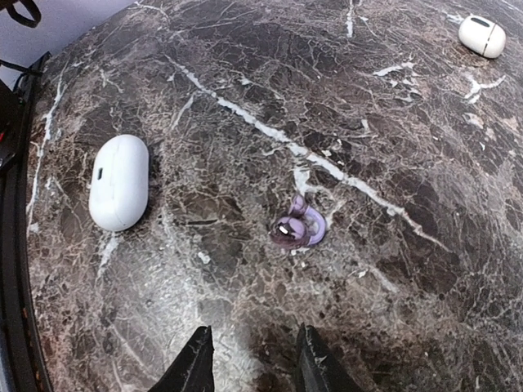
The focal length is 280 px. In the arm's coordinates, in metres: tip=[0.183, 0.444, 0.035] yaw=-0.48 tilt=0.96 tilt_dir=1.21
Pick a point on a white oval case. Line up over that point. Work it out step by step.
White oval case: pixel (119, 181)
Where the gripper would land: (265, 338)
Offset right in the image ≈ -0.080 m
Offset up in the image ≈ 0.080 m
Image right, in the arm's axes = (cos(yaw), sin(yaw)) = (cos(-0.48), sin(-0.48)) = (0.887, -0.462)
Image up, in the arm's axes = (-sin(yaw), cos(yaw)) = (0.462, 0.887)
Move = offset right × image right + offset up × image up = -0.080 × (0.887, -0.462) + 0.080 × (0.462, 0.887) = (-0.034, 0.108) m
New position = tip + move = (0.183, 0.444) + (-0.034, 0.108) = (0.149, 0.552) m
Length of the move = √((-0.034)² + 0.108²) = 0.113 m
Lined up already (within 0.02 m)? 0.113 ≥ 0.02, so no
